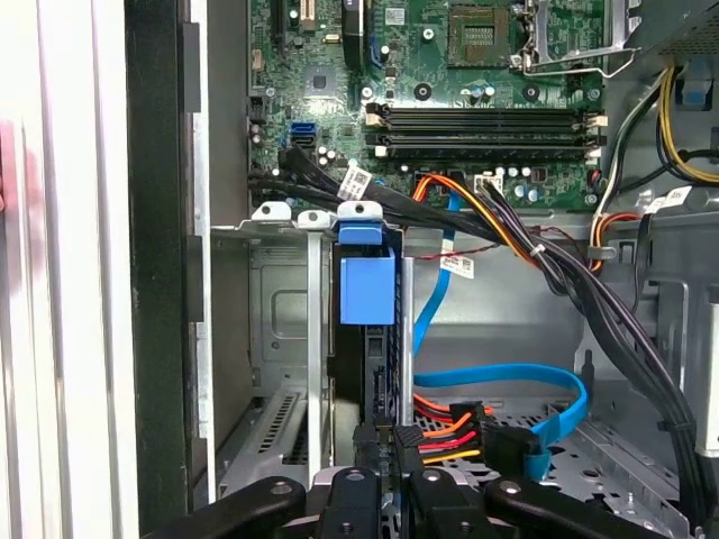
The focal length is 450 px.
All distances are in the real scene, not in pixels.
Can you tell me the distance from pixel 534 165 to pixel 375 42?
13.8cm

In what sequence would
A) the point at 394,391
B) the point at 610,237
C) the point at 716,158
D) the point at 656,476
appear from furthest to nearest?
the point at 716,158 > the point at 610,237 > the point at 656,476 > the point at 394,391

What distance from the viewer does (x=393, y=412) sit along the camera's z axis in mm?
186

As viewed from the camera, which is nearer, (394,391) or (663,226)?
(394,391)

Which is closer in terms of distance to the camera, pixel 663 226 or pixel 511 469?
pixel 511 469

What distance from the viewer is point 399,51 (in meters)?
0.307

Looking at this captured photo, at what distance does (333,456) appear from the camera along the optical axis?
0.602ft

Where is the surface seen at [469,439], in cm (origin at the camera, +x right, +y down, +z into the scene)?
(4.5, 6.6, 17.8)

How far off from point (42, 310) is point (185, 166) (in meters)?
0.261

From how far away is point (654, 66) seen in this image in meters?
0.295

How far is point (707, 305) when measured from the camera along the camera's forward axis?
173mm

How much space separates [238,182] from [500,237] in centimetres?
16.3

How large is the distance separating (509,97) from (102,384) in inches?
14.48

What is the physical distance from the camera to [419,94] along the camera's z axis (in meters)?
0.308

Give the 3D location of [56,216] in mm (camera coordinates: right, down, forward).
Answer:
(-227, -44, 334)

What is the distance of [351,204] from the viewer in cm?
17.2

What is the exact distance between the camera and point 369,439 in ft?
0.487

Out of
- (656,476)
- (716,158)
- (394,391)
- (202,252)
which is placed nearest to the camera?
(202,252)

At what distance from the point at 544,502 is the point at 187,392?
0.401 ft

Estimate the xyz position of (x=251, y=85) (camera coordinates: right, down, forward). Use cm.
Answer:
(-7.3, -13.1, 30.7)

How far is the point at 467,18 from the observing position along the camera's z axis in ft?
0.997

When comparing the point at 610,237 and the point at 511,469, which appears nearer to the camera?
the point at 511,469

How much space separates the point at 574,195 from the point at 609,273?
63mm
